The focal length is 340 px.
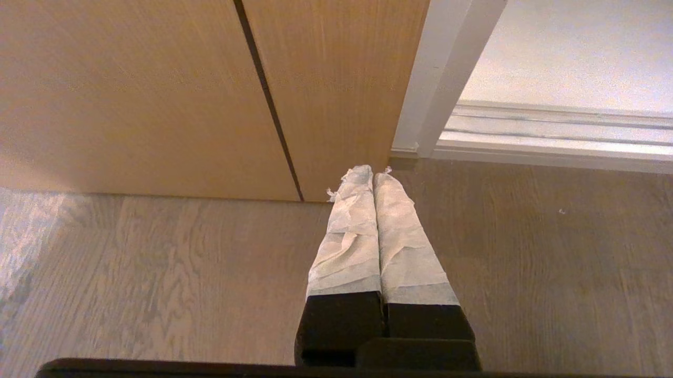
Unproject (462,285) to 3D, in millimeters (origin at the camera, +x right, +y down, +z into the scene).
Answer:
(257, 190, 708)

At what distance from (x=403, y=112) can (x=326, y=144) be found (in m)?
0.189

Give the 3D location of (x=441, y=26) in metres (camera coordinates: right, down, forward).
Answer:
(0.135, -0.218, 0.444)

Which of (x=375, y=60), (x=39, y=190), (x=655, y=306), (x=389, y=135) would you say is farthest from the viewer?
(x=39, y=190)

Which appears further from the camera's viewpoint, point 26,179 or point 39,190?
point 39,190

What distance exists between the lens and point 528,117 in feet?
2.532

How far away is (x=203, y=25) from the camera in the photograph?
317 mm

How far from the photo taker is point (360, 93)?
39.9cm

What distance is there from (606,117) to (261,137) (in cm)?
77.2

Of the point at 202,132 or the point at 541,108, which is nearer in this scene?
the point at 202,132

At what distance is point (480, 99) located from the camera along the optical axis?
0.784 meters

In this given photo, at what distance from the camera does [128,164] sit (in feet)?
2.014

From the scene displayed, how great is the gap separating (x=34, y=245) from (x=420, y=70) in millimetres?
885

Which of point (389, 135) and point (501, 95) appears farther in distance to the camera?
point (501, 95)

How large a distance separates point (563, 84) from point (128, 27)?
2.869 feet

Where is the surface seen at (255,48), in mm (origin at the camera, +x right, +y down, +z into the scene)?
(-83, -145, 340)

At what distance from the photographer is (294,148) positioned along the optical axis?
0.535 m

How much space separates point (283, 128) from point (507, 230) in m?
0.552

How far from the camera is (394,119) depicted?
0.445 meters

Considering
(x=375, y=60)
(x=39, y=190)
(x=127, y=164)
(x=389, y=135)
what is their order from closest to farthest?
1. (x=375, y=60)
2. (x=389, y=135)
3. (x=127, y=164)
4. (x=39, y=190)

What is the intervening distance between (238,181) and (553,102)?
2.371 feet

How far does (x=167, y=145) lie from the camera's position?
1.779 feet

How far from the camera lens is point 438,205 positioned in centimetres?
77.4
